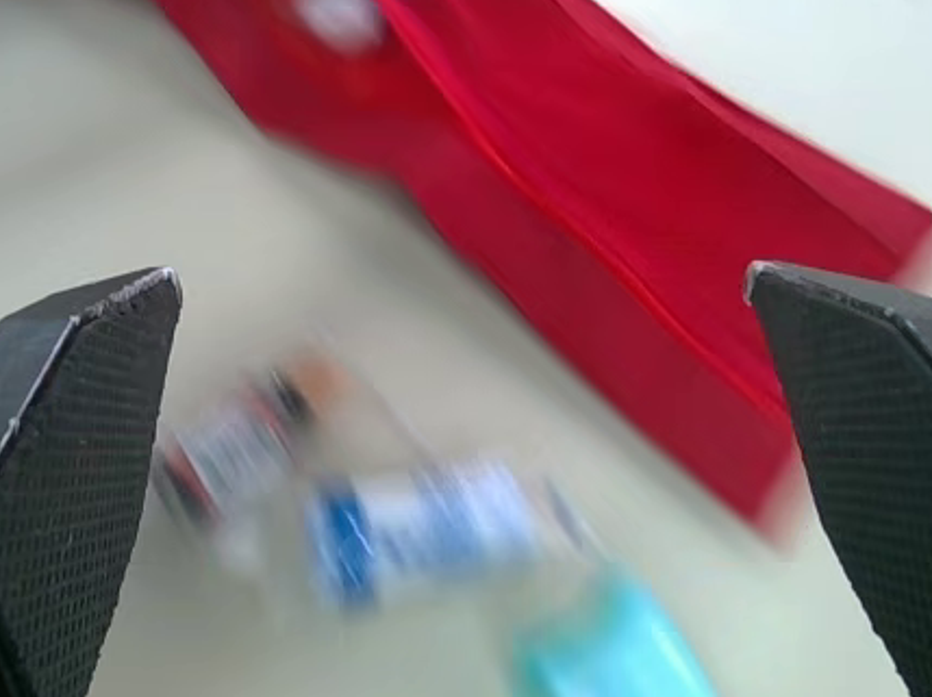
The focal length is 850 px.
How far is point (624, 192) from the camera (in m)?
0.345
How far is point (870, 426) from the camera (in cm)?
7.7
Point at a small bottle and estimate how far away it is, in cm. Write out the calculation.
Pixel: (222, 465)
Edge pixels: (168, 502), (344, 375)
Span in pixels = √((344 - 168)² + (502 - 375)²) = 217 px
True span ≈ 6.8 cm
Depth = focal length × true span / span in pixels = 850 × 6.8 / 217 = 26.6 cm
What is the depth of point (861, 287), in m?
0.084
